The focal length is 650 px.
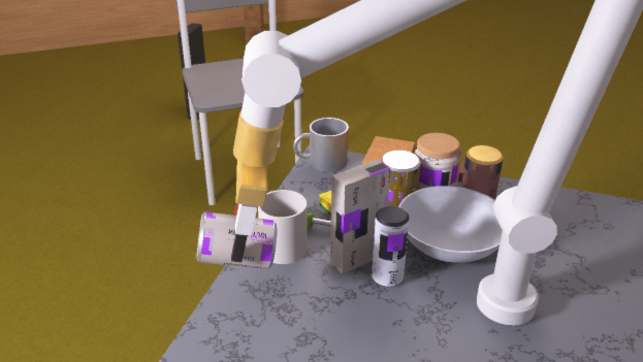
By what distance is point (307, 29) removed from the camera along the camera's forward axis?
2.482 feet

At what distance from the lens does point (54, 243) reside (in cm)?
247.4

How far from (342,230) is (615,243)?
507 mm

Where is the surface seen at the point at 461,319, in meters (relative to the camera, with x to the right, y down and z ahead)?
(0.219, 0.217, 1.040)

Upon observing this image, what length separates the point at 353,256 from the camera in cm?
111.8

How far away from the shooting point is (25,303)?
2198 mm

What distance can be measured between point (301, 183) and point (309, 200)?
0.07 meters

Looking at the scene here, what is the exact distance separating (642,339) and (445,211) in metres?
0.38

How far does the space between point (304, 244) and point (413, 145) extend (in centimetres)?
37.4

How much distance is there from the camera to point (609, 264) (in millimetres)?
1155

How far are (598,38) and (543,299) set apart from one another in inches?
18.02

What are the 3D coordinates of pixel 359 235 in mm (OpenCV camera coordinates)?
(63, 92, 1102)

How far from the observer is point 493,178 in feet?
4.01

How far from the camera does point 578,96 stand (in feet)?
2.75

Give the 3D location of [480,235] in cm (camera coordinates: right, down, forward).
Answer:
(28.7, 9.9, 120.3)

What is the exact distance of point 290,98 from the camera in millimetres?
762

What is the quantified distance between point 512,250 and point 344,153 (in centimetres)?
50.2

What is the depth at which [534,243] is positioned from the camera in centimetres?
94.9
